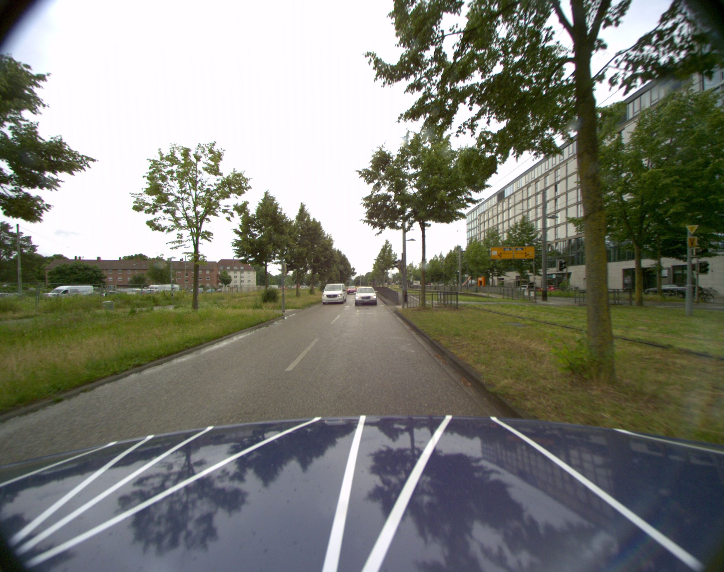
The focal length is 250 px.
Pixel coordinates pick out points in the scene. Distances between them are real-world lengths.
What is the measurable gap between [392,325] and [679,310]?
14.2m

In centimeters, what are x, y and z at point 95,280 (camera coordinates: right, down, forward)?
(-8324, -260, 7888)

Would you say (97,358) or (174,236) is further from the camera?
(174,236)

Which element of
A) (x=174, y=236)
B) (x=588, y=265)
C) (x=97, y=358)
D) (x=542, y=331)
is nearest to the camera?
(x=588, y=265)

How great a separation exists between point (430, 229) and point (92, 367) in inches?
585

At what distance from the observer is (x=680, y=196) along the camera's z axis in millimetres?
10893

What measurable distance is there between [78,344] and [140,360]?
321cm

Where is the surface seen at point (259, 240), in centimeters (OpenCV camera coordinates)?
(-851, -396, 2091)

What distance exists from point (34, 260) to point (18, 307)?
72.0m

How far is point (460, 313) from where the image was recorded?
43.6 ft

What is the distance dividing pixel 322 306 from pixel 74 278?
97516 millimetres

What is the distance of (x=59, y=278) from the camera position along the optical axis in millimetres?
73868

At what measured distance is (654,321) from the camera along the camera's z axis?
9699 mm

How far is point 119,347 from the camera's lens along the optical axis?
22.6ft

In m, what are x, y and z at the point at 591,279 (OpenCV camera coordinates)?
(2.87, -0.11, 3.20)

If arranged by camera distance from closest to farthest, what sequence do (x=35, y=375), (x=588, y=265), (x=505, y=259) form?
1. (x=588, y=265)
2. (x=35, y=375)
3. (x=505, y=259)

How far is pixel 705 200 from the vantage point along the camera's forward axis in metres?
10.8

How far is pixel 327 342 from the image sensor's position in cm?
774

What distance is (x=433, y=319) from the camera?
34.7 ft

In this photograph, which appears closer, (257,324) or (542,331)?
(542,331)

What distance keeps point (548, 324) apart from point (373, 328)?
6.38m

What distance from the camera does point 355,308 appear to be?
60.9 ft

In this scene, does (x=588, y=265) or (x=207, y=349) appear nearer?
(x=588, y=265)
